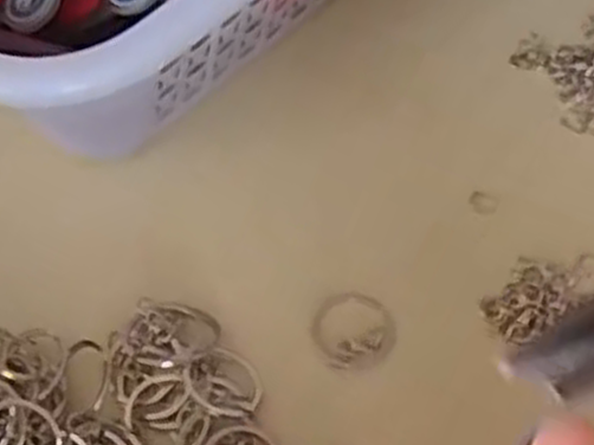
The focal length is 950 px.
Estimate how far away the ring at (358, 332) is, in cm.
28.9
